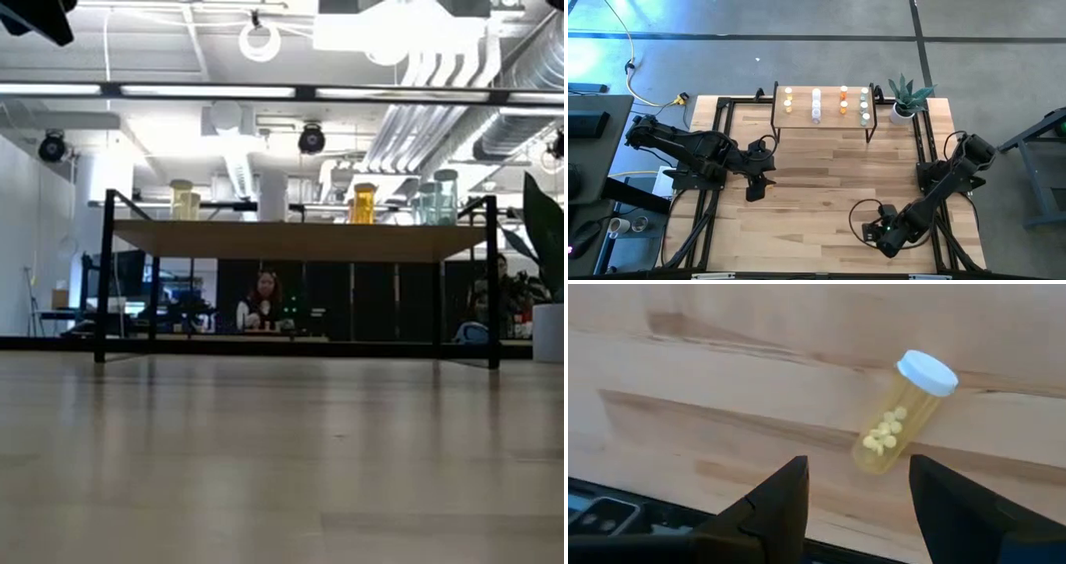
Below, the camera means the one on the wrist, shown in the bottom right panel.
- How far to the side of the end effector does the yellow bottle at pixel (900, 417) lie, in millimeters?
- 25 millimeters to the right
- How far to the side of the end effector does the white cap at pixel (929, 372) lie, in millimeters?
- 31 millimeters to the right
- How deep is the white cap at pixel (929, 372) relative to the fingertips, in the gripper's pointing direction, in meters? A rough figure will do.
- 0.04 meters
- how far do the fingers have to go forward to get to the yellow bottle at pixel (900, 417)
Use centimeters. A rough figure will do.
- 6 centimeters
